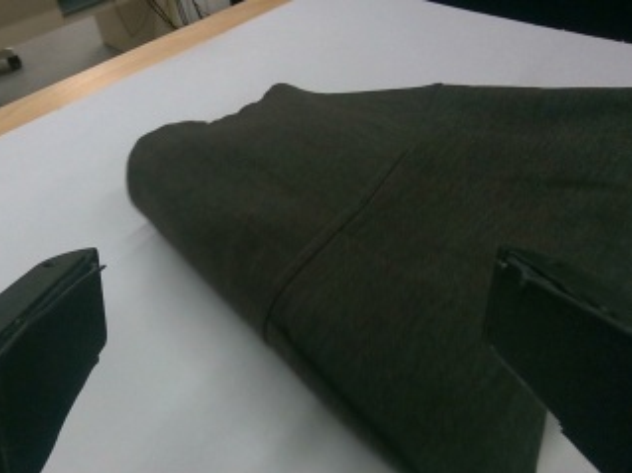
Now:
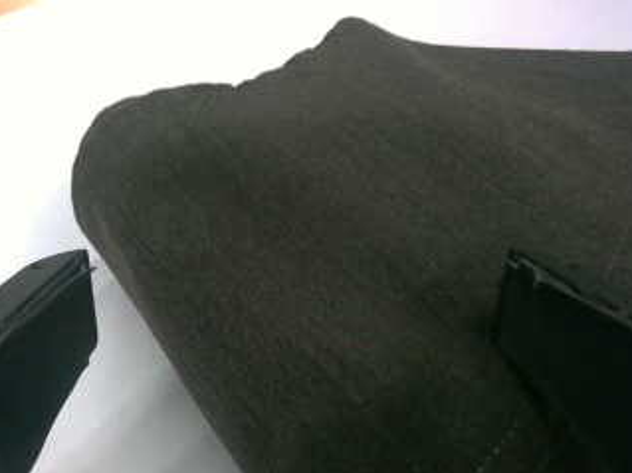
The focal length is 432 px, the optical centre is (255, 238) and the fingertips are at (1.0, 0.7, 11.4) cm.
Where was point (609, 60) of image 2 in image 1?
[410, 92]
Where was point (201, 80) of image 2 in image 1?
[189, 119]
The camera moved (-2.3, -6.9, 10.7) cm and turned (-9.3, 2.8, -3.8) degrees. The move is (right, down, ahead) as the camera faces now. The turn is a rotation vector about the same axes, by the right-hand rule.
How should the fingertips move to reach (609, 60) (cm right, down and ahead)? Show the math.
Same point in image 1: (410, 92)
Lens distortion: small
Without the rotation = (410, 92) rotated by (9.3, -2.8, 3.8) degrees = (409, 23)
Disparity in x = 409 − 609 = -200 px
Pixels from centre = 409 − 255 = 154 px
Depth = (focal length × move right − pixels from centre × move ahead) / disparity = (432 × (-2.3) − 154 × 10.7) / (-200) = (-993.6 − 1647.8) / (-200) = -2641.4 / (-200) = 13.2 cm
Right of the camera = (x − centre x) × depth / focal length = (609 − 255) × 13.2 / 432 = 10.8 cm
Down from the camera = (y − centre y) × depth / focal length = (60 − 238) × 13.2 / 432 = -5.4 cm
Offset = (right, down, depth) − fingertips = (10.8, -5.4, 13.2) − (1.0, 0.7, 11.4) = (9.8, -6.1, 1.8) cm
Between the fingers? no
